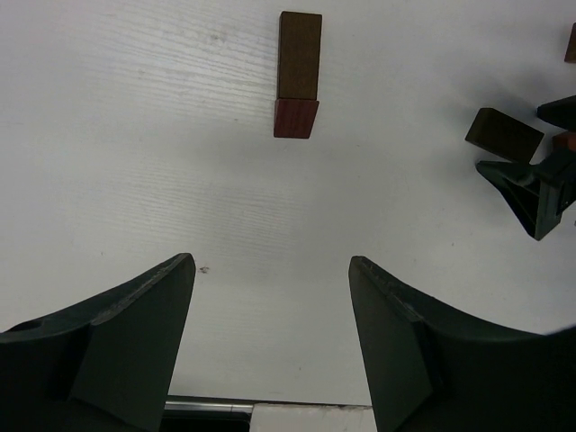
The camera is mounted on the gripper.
Imagine someone sliding the dark block @ (504, 136) over to the wood block tower. Right or left, in the image?
left

Is the width of the dark block @ (504, 136) too great for fingers that open to 0.019 meters? (Y/N)
Y

